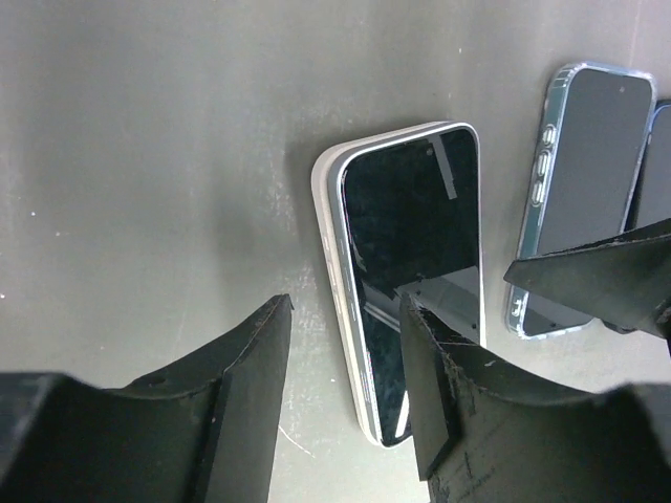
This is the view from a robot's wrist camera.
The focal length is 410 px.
Query: How far is point (173, 372) from where the picture was taken? Round it.
Result: Its depth is about 8 cm.
Query: What's the depth of point (504, 392) in this frame? Round it.
Result: About 6 cm.
Query: I need the actual distance from point (99, 250) to the white phone case at (333, 262), not the on-screen one. Round it.
Result: Roughly 8 cm.
Query: How much distance separates the camera from the white phone case at (333, 262)? Round it.
Result: 16 cm from the camera.
